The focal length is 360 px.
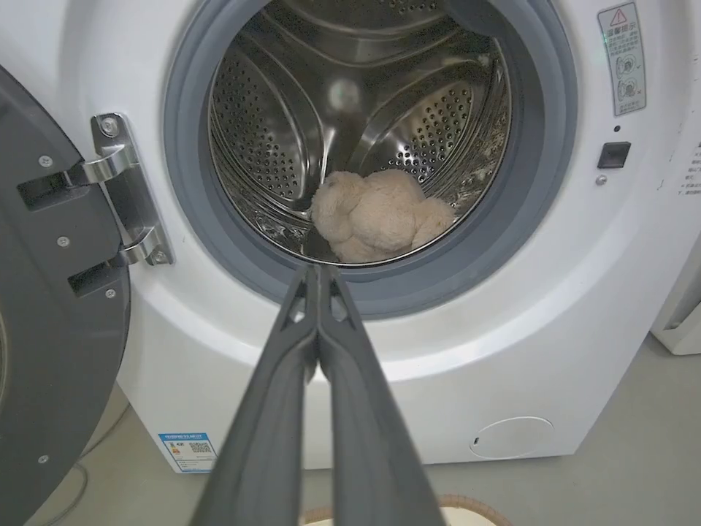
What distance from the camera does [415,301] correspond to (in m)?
0.38

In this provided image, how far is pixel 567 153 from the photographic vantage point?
0.30 metres

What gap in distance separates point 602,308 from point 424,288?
0.595 ft

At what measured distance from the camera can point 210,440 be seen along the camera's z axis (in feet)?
1.58

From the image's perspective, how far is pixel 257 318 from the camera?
392 millimetres

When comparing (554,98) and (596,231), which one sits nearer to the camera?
(554,98)

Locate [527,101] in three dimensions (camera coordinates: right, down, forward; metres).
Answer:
(0.148, -0.136, 0.305)

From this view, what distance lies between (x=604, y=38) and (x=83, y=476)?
864 mm

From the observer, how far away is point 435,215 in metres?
0.46

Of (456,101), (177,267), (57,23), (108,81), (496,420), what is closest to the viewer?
(57,23)

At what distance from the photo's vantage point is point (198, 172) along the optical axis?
29.5 cm

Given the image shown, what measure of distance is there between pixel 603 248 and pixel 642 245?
0.099 feet

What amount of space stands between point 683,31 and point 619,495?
594 millimetres

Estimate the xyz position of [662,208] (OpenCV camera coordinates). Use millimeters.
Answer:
(268, -47, 318)

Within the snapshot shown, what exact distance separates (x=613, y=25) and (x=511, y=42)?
0.221ft

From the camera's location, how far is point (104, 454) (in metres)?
0.59

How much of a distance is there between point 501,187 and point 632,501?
51.2 centimetres

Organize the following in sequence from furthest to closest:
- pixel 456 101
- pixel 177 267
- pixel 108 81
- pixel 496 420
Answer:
pixel 456 101 → pixel 496 420 → pixel 177 267 → pixel 108 81

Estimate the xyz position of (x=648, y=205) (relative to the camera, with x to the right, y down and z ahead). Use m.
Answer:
(0.256, -0.050, 0.319)

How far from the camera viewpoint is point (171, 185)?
0.30 metres

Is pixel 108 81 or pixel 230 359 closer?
pixel 108 81

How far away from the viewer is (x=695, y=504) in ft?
1.69
